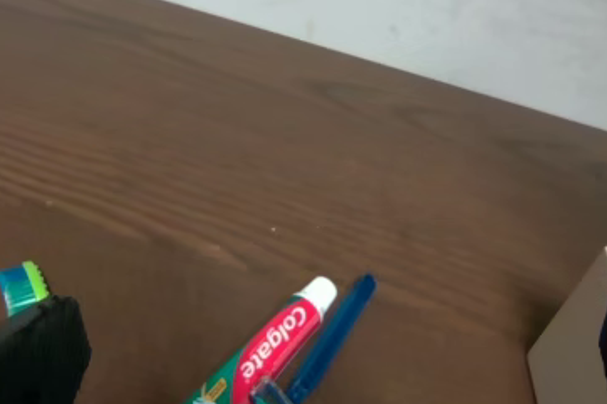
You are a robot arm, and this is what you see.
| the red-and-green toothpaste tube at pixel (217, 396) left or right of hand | Left |
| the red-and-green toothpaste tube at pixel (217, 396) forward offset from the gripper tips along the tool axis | 9.0 centimetres |
